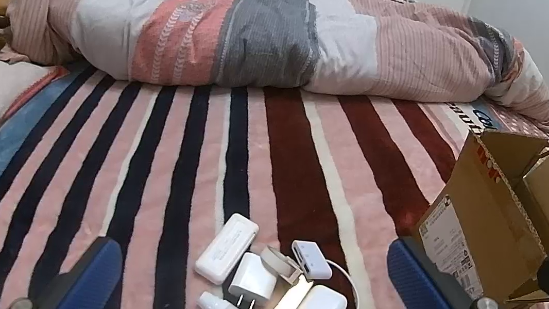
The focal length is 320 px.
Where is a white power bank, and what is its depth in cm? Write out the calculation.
Position in the image: (226, 247)
Edges: (213, 239), (240, 258)
Size in pixels = √((240 - 213)² + (258 - 239)²) = 33 px
Real size ≈ 3.6 cm
Distance = focal length × real size / size in pixels = 320 × 3.6 / 33 = 34.9 cm
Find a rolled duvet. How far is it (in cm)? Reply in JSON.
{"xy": [282, 40], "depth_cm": 55.9}
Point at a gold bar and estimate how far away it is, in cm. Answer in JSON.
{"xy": [288, 302], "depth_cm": 28.7}
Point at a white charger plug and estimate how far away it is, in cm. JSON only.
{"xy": [252, 276], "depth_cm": 29.9}
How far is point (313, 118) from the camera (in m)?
0.570
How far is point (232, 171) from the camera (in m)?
0.435
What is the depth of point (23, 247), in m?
0.288
